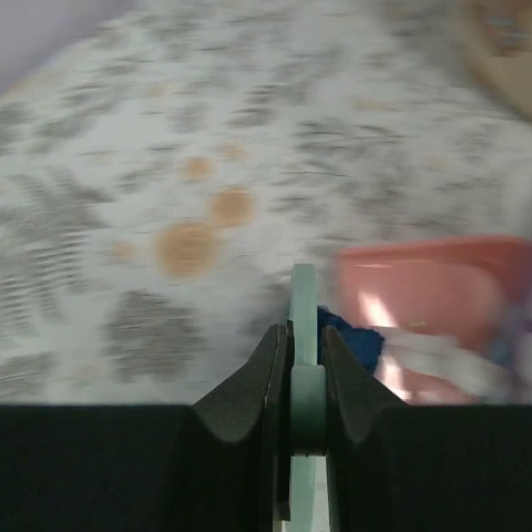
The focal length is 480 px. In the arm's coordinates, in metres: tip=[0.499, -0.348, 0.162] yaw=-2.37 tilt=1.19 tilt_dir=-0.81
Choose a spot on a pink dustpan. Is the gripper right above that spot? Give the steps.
Pink dustpan: pixel (430, 287)
Going straight down, the gripper lands at: (306, 331)
Gap right in the image: about 0.076 m
Gap up in the image: about 0.053 m
Image right, in the arm's axes = (cos(yaw), sin(yaw)) = (cos(-2.37), sin(-2.37)) = (-0.717, -0.697)
Image up, in the arm's axes = (-sin(yaw), cos(yaw)) = (0.697, -0.717)
Move = gap right * image right + gap up * image up = 0.076 * (-0.717, -0.697) + 0.053 * (0.697, -0.717) = (-0.018, -0.091) m
New position = tip + move = (0.499, -0.348) + (-0.018, -0.091) = (0.481, -0.439) m
Distance to move = sqrt((-0.018)^2 + (-0.091)^2) = 0.093 m
Lined up (within 0.02 m)? 0.093 >= 0.02, so no
